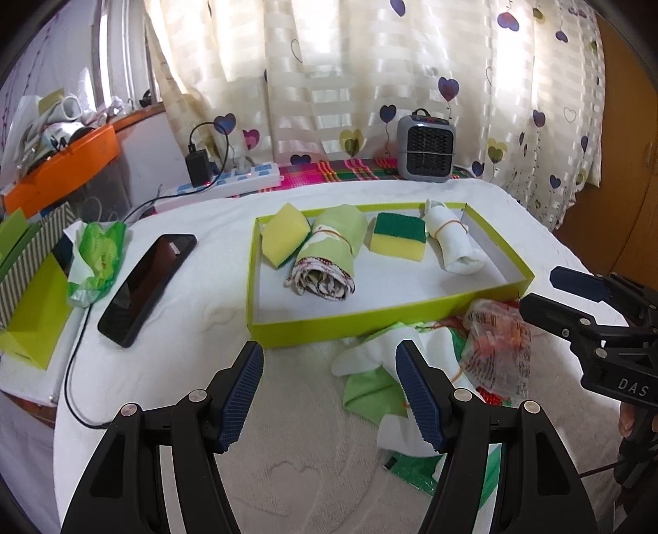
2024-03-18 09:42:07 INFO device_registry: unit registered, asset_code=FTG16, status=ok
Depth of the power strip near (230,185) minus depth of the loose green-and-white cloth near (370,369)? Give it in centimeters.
around 24.8 centimeters
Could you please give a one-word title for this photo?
Tabletop
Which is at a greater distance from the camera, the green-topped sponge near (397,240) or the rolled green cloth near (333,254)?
the green-topped sponge
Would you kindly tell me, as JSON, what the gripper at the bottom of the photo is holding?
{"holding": null}
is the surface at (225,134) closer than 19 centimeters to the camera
no
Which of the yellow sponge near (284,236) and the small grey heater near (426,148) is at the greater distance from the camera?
the small grey heater
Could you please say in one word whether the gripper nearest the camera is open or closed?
Open
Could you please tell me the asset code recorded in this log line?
The code is FTG16
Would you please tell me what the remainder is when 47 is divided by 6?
The remainder is 5.
